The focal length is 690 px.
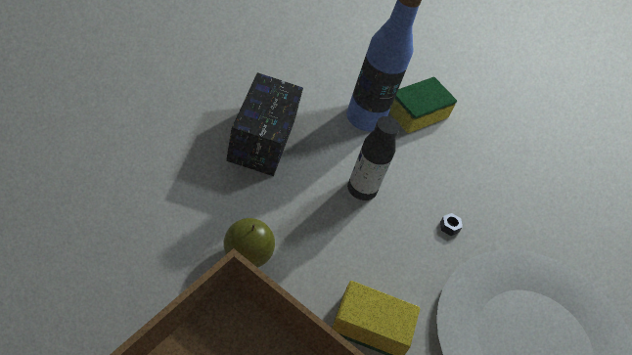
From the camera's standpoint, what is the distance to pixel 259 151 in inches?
35.82

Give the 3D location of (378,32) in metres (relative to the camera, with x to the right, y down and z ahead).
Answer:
(0.083, -0.193, 0.935)

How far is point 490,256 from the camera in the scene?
91.1 cm

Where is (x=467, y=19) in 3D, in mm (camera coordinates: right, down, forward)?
(276, -289, 1273)

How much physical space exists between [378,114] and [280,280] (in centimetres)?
30.5

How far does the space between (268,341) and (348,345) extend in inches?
3.93

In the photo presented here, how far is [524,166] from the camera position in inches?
41.57

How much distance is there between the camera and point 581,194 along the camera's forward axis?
3.424 feet

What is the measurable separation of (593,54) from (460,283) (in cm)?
64.2

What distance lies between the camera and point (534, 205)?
100.7 centimetres

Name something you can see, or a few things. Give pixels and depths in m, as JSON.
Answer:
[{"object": "bottle", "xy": [374, 159], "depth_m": 0.884}, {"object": "sponge", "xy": [376, 320], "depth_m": 0.789}, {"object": "box", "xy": [263, 124], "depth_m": 0.906}]

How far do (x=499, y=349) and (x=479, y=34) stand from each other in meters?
0.629

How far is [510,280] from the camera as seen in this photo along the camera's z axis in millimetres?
901

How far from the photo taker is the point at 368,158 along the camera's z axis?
889mm

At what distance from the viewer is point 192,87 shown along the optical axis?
101.6 centimetres
